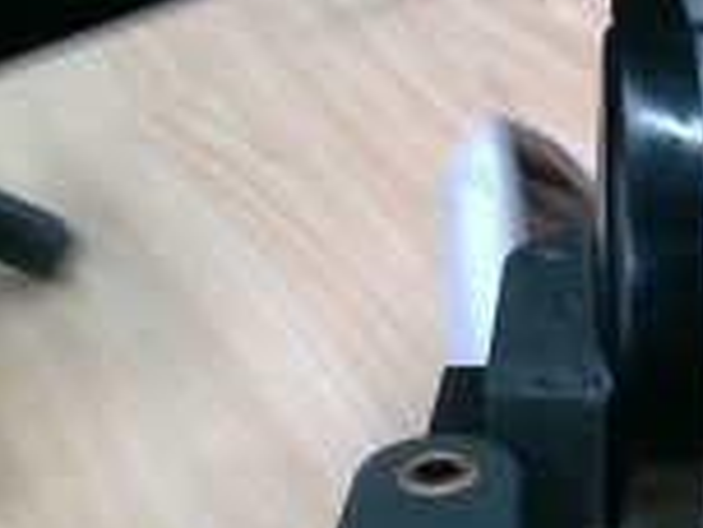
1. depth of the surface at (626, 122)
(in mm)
80 millimetres
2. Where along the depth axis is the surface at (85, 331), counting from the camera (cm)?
36.0 centimetres
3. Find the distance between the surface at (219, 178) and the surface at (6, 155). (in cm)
10.0 centimetres
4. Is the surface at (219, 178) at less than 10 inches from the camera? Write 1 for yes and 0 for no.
0
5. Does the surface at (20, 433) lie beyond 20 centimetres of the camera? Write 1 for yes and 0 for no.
1
